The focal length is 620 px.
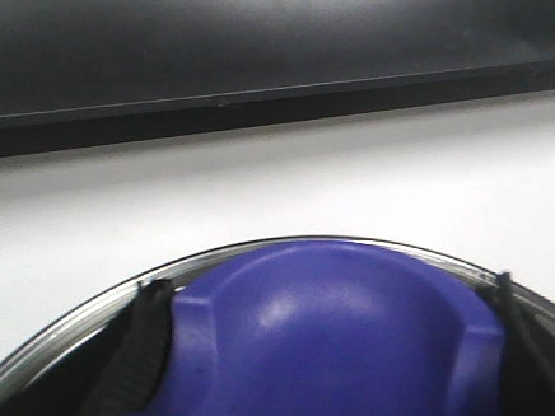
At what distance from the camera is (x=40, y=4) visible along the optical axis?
1.059 ft

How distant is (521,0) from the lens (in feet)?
1.319

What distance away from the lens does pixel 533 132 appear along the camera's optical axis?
0.485 metres

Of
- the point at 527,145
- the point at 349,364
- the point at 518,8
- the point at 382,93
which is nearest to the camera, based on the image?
the point at 349,364

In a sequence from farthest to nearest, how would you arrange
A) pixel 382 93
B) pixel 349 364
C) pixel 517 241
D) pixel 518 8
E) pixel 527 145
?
pixel 517 241 → pixel 527 145 → pixel 518 8 → pixel 382 93 → pixel 349 364

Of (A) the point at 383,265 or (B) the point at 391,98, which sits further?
(B) the point at 391,98

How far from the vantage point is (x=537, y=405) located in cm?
7.7

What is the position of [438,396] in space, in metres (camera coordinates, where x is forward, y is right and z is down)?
(0.093, 0.024, 0.027)

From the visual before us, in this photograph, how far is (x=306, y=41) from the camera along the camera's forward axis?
1.172ft

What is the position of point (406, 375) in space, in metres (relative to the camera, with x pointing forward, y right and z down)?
(0.096, 0.020, 0.025)

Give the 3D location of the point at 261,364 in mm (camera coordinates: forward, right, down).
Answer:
(97, -2, 23)

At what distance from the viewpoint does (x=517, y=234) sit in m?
0.517

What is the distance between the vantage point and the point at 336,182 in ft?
1.475

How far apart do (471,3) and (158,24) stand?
7.96 inches

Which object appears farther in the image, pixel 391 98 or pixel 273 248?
pixel 391 98

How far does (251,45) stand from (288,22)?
0.028m

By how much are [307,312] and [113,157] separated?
0.315 metres

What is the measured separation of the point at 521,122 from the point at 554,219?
0.325 ft

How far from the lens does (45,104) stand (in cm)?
31.3

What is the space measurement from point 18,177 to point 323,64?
19.1 cm

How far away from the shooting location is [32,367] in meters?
0.159

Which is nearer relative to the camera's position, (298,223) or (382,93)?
(382,93)

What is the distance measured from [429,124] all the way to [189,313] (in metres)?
0.389
